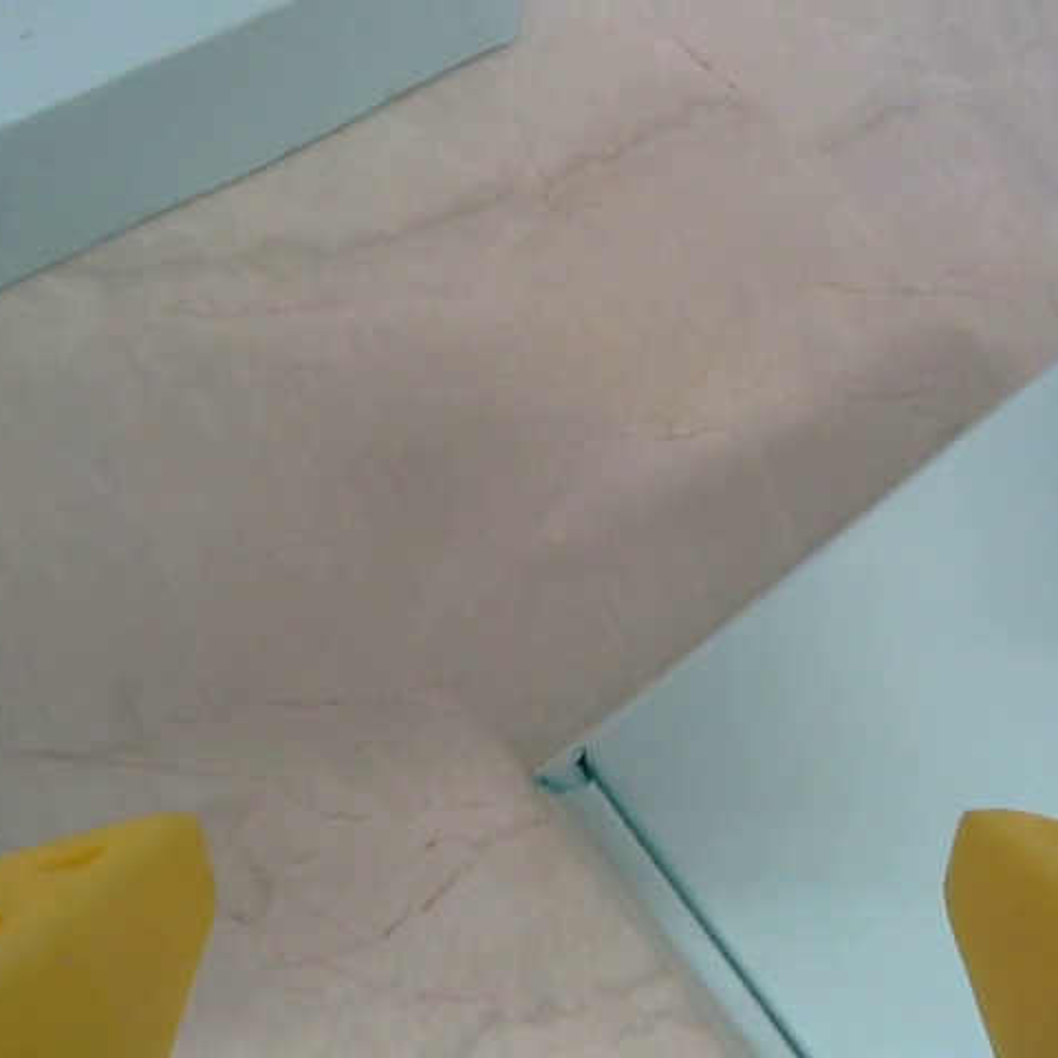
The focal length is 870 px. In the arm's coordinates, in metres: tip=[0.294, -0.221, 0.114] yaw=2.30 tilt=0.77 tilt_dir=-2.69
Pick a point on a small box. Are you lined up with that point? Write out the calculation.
Small box: pixel (42, 122)
Where the gripper would land if lowered vertically: (457, 823)
Error right in the image: about -0.086 m
Error up in the image: about 0.127 m
Image right, in the arm's axes = (cos(yaw), sin(yaw)) = (cos(2.30), sin(2.30)) = (-0.666, 0.746)
Image up, in the arm's axes = (-sin(yaw), cos(yaw)) = (-0.746, -0.666)
Move = error right * image right + error up * image up = -0.086 * (-0.666, 0.746) + 0.127 * (-0.746, -0.666) = (-0.037, -0.149) m
New position = tip + move = (0.294, -0.221) + (-0.037, -0.149) = (0.257, -0.370) m
Length of the move = sqrt((-0.037)^2 + (-0.149)^2) = 0.154 m
Lined up (within 0.02 m)? 0.154 >= 0.02, so no
